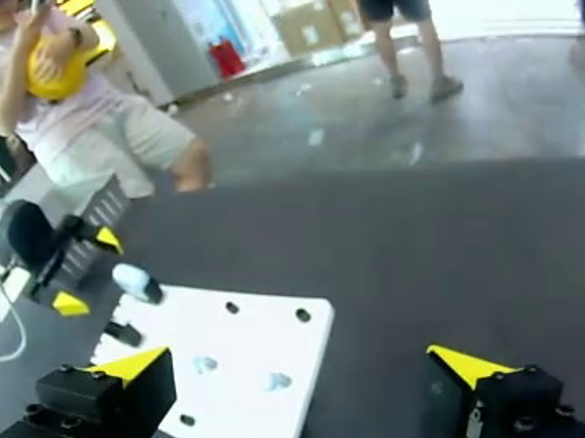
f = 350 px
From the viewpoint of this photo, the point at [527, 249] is 24.5 cm away.
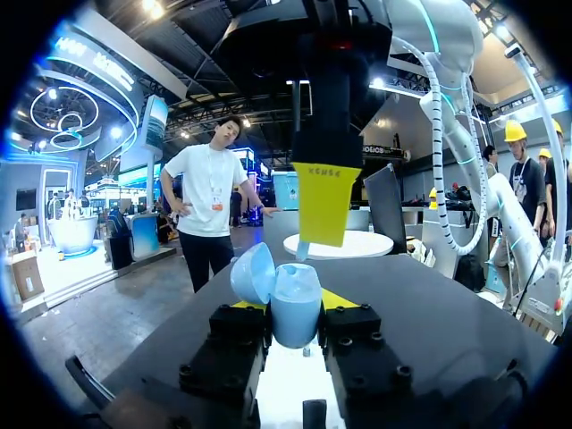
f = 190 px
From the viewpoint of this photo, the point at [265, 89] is 450.7 cm away.
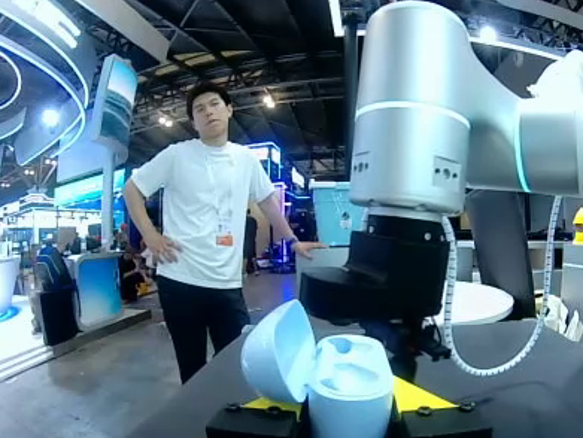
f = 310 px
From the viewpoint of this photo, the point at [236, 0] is 360.4 cm away.
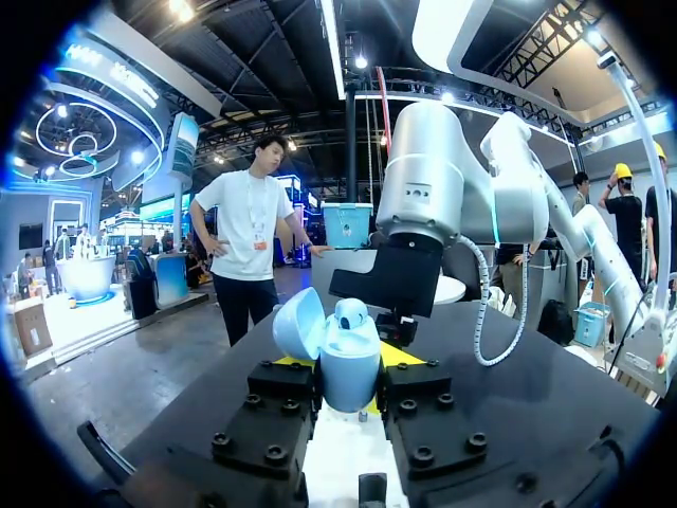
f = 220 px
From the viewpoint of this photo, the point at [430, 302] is 19.4 cm away.
